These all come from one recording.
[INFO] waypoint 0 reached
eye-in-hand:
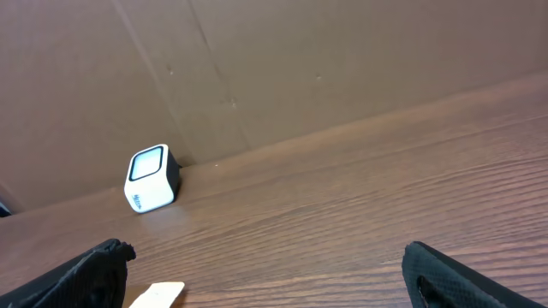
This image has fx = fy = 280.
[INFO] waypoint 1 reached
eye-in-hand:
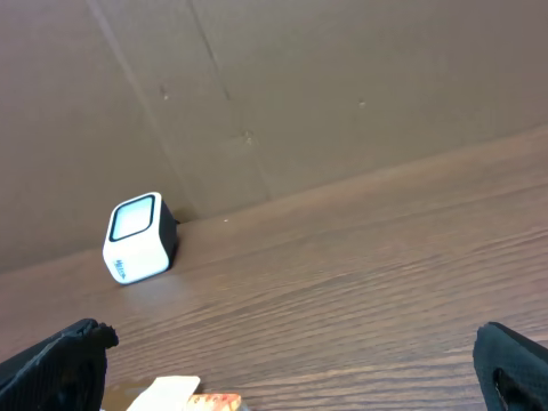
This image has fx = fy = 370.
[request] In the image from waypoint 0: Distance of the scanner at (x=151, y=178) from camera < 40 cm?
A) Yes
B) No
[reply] B)
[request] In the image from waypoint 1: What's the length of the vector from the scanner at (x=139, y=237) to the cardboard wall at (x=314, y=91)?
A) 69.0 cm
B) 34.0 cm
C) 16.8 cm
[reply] B)
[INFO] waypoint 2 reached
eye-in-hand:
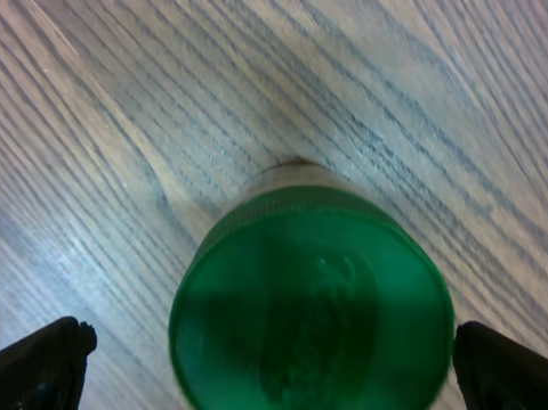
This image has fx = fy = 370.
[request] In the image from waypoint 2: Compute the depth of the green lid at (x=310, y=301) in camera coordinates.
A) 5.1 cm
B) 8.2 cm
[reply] B)
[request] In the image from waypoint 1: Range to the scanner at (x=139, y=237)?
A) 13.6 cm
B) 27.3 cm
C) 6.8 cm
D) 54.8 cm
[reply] D)
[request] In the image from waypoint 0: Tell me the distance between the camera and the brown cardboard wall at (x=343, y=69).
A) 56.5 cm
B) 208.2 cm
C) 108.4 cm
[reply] A)
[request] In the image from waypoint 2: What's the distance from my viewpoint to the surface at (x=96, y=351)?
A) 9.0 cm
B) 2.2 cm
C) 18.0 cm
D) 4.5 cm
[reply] C)
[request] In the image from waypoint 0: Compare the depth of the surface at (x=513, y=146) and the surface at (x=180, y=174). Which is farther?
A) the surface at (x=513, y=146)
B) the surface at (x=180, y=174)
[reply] B)
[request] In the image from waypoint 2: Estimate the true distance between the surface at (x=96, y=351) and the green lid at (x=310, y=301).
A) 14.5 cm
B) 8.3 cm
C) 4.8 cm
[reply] A)
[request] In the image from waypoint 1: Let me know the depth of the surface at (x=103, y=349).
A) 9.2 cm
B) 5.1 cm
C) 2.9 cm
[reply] A)
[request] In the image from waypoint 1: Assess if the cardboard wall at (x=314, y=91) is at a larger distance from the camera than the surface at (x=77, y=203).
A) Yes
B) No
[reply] B)
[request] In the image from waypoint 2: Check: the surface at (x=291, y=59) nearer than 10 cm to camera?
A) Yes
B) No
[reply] B)
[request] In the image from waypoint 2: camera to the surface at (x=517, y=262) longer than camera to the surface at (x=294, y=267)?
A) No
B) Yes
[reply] B)
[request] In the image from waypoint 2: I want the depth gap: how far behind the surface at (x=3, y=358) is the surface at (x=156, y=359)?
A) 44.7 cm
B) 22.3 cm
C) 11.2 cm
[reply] C)
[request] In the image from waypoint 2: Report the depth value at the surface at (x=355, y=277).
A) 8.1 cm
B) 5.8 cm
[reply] A)
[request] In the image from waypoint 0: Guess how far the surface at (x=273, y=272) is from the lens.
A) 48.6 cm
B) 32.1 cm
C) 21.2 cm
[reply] B)
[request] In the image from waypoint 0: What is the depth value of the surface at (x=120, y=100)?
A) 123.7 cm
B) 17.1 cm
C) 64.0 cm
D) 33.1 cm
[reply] C)
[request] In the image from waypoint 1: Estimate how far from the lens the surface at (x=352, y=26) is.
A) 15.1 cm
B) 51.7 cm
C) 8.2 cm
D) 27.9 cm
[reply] B)
